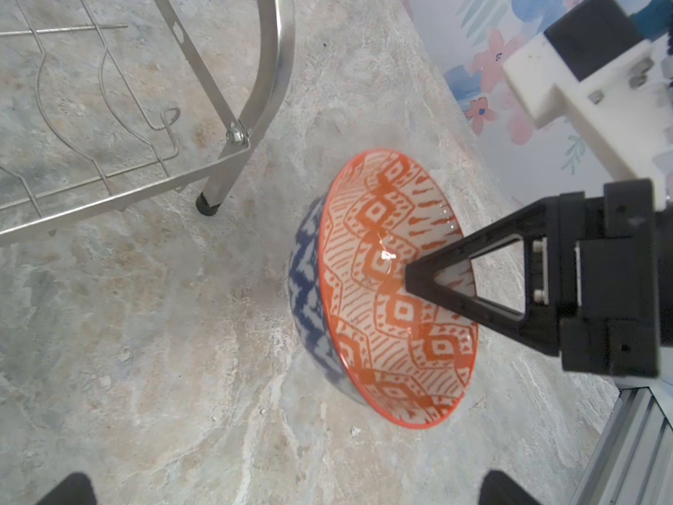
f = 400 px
Q1. Which one is closer up, pixel (575, 485) or pixel (9, 9)?
A1. Looks like pixel (9, 9).

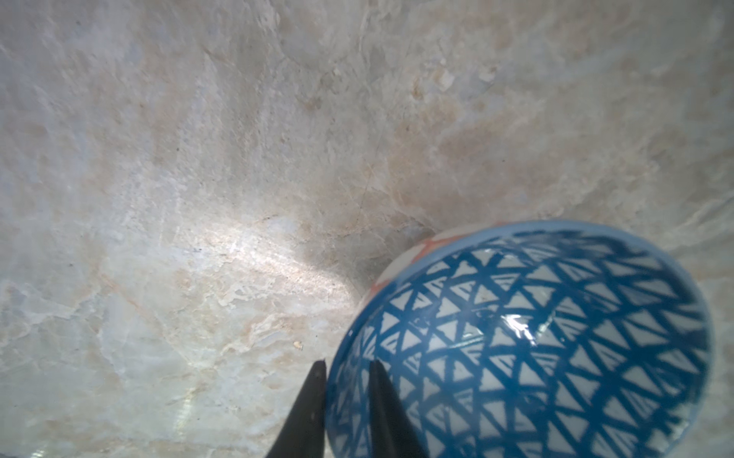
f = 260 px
Q2. Which one is closer up, pixel (272, 400) or pixel (538, 274)?
A2. Looks like pixel (538, 274).

